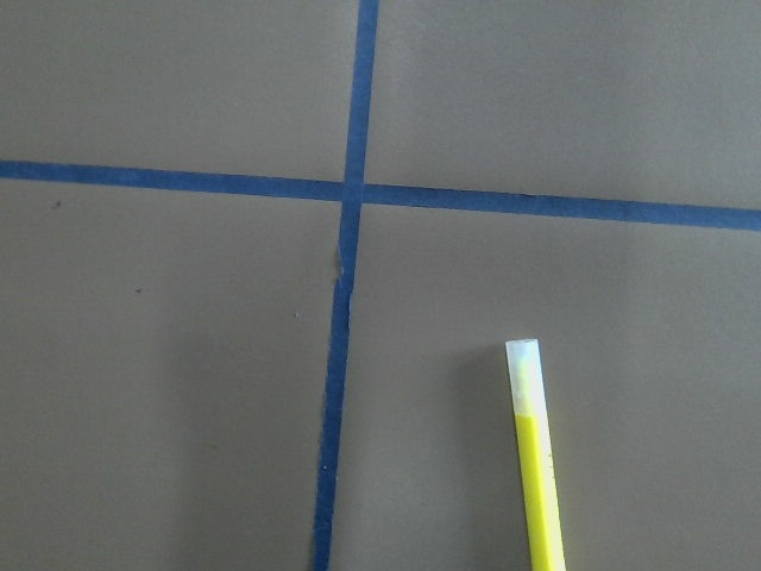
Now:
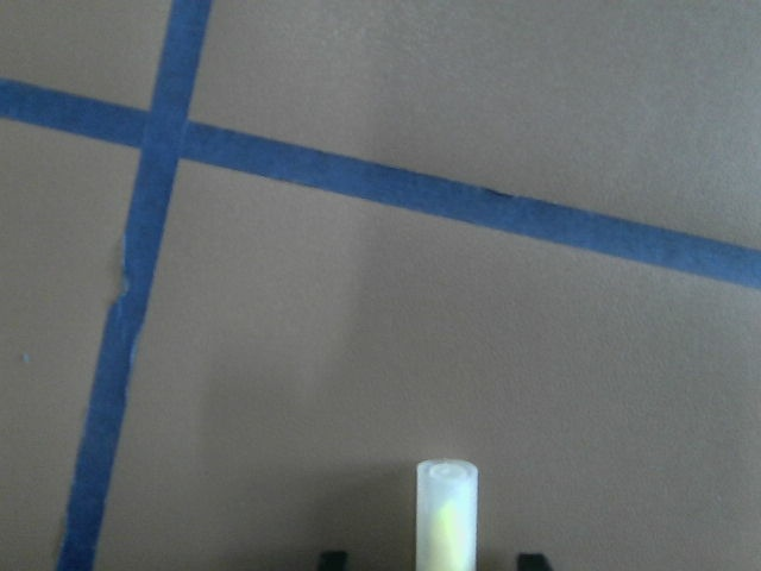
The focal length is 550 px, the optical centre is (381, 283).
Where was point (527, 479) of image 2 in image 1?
[566, 345]
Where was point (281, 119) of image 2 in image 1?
[410, 175]
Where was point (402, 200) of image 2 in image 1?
[477, 207]
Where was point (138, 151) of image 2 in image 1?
[340, 203]
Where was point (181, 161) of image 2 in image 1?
[362, 204]
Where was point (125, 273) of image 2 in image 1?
[341, 264]
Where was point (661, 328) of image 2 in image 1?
[627, 254]
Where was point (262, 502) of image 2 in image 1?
[425, 374]
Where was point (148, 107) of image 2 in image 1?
[342, 180]
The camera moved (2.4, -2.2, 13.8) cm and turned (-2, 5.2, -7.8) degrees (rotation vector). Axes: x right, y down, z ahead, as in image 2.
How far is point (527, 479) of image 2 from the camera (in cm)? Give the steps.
Match in image 1: (566, 345)
Lens distortion: small
With the camera's turn undone = (566, 345) rotated by (2, -5.2, 7.8) degrees = (503, 345)
Disparity in y = 345 - 479 = -134 px
Pixels from centre = 345 - 283 = 62 px
Depth = (focal length * move down - pixels from centre * move ahead) / disparity = (550 * (-2.2) - 62 * 13.8) / (-134) = (-1210 - 855.6) / (-134) = -2065.6 / (-134) = 15.4 cm
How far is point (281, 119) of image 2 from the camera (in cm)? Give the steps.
Match in image 1: (410, 175)
Lens distortion: small
With the camera's turn undone = (410, 175) rotated by (2, -5.2, 7.8) degrees = (376, 157)
Disparity in x = 376 - 281 = 95 px
Pixels from centre = 376 - 381 = -5 px
Depth = (focal length * move right - pixels from centre * move ahead) / disparity = (550 * 2.4 - (-5) * 13.8) / 95 = (1320 - (-69)) / 95 = 1389 / 95 = 14.6 cm
